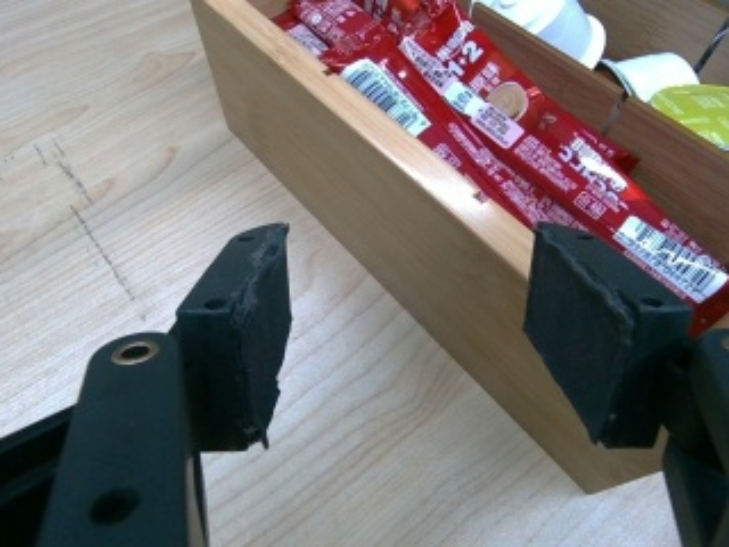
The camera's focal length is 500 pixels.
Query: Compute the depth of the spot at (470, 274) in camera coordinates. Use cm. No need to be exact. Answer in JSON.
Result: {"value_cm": 14}
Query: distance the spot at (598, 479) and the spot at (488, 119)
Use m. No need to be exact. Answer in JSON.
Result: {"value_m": 0.12}
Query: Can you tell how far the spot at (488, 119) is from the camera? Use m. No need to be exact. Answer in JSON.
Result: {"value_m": 0.17}
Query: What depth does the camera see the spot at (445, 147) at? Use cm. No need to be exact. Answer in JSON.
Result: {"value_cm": 16}
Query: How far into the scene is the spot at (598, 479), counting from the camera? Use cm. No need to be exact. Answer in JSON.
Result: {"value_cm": 15}
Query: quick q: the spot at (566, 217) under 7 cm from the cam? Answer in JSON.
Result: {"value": false}
